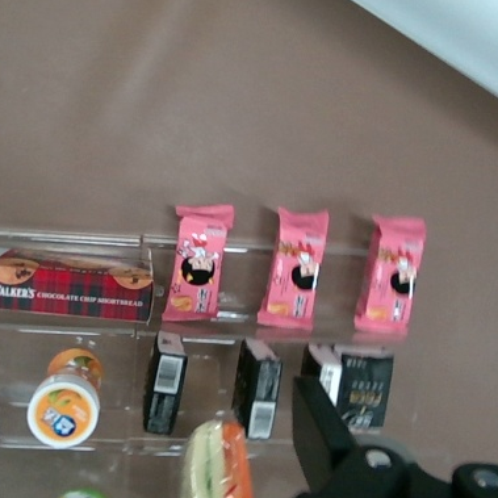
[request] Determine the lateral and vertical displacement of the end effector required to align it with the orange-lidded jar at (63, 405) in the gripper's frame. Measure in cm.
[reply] left by 8.3 cm, then down by 13.0 cm
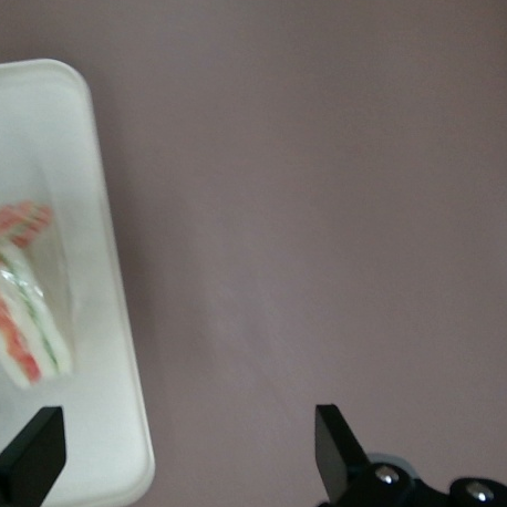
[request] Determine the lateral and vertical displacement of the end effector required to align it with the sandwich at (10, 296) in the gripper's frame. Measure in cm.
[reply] left by 13.2 cm, then up by 1.4 cm
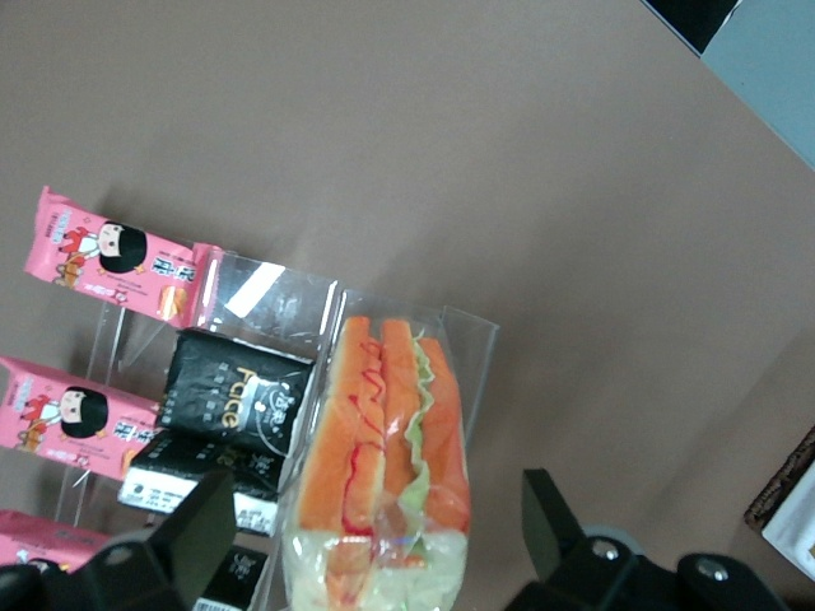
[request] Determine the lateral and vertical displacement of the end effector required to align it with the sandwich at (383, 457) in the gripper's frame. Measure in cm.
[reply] right by 0.1 cm, then up by 0.9 cm
